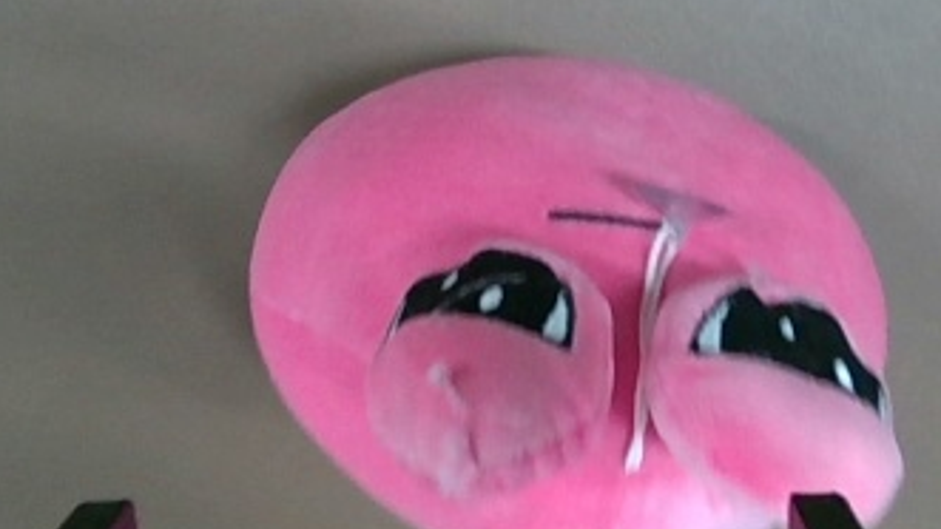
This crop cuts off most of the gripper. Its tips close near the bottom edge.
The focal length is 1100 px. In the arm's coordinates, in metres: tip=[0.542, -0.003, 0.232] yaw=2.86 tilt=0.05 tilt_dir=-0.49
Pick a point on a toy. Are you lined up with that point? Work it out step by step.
Toy: at (561, 257)
Going straight down, the gripper lands at: (486, 424)
Error right in the picture ≈ 0.013 m
Error up in the picture ≈ 0.018 m
Picture right, in the arm's axes = (cos(yaw), sin(yaw)) = (cos(2.86), sin(2.86)) = (-0.961, 0.278)
Picture up, in the arm's axes = (-sin(yaw), cos(yaw)) = (-0.278, -0.961)
Move = error right × picture right + error up × picture up = 0.013 × (-0.961, 0.278) + 0.018 × (-0.278, -0.961) = (-0.017, -0.014) m
Target = tip + move = (0.542, -0.003) + (-0.017, -0.014) = (0.525, -0.017) m
Distance to move = √((-0.017)² + (-0.014)²) = 0.022 m
Lined up (within 0.02 m)? 0.022 ≥ 0.02, so no
